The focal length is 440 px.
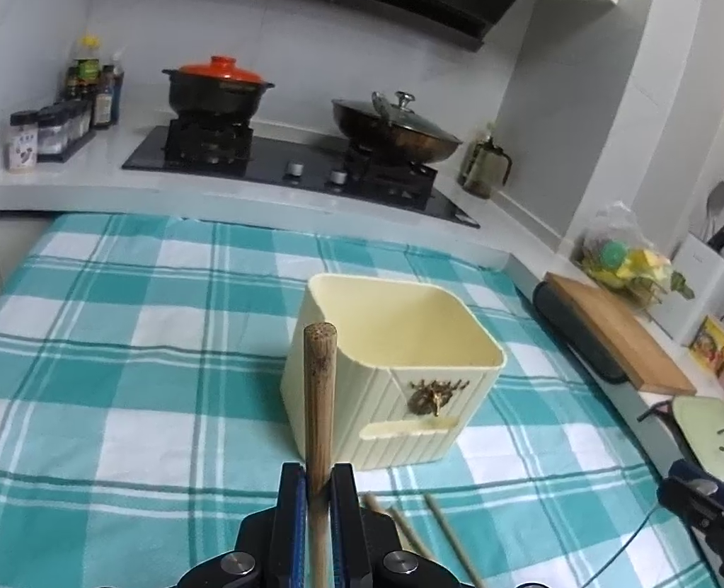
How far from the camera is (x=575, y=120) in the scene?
0.992 metres

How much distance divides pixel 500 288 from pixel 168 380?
65.4cm

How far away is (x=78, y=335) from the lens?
0.384 meters

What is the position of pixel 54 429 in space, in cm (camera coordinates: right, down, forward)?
(-25.2, 10.3, 28.3)

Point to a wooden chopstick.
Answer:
(318, 407)

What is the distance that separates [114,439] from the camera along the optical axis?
299 millimetres

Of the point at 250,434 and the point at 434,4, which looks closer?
the point at 250,434

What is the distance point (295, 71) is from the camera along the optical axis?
1099mm

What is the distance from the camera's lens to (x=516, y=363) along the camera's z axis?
0.608 meters

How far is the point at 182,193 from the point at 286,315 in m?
0.294

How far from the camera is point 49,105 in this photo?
2.381ft

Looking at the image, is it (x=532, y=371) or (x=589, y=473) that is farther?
(x=532, y=371)

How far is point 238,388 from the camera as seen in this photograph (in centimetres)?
39.9

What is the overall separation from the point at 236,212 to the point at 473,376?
501 mm

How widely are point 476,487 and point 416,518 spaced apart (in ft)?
0.269

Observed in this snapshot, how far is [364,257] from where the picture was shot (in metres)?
0.738

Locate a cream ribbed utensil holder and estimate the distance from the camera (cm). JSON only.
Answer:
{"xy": [391, 386], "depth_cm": 30.6}

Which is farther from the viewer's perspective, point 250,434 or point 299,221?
point 299,221

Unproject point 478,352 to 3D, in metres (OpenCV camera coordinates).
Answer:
(0.106, 0.050, 0.388)
